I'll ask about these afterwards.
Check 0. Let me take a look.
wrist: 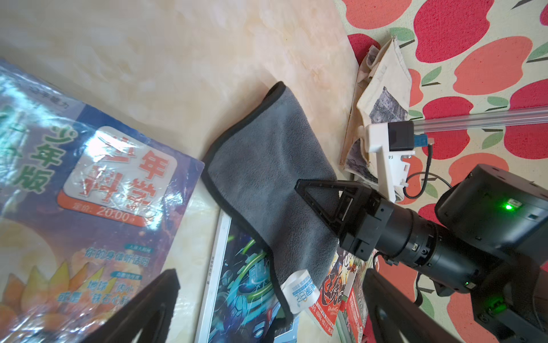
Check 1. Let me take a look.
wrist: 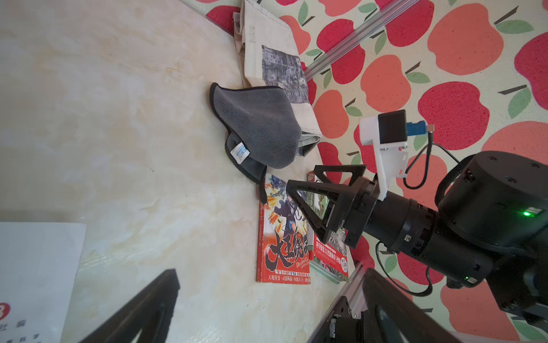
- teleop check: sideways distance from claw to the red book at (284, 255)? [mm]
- Estimate: 29 mm right.
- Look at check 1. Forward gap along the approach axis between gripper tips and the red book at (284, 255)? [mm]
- Looks like 210 mm.
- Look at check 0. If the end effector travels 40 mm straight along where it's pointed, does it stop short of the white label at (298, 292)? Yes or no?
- yes
